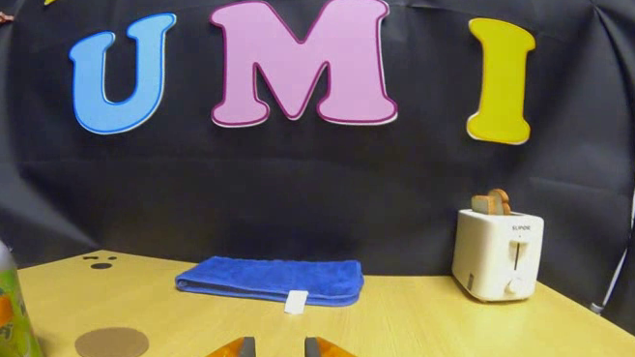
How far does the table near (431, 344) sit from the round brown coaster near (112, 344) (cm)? 41.9cm
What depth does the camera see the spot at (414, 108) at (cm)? 61.4cm
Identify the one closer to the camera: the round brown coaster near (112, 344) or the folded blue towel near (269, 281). the round brown coaster
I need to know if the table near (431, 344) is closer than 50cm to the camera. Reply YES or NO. YES
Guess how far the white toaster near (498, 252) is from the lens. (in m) 0.453m
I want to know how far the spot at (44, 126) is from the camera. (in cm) 67.8cm
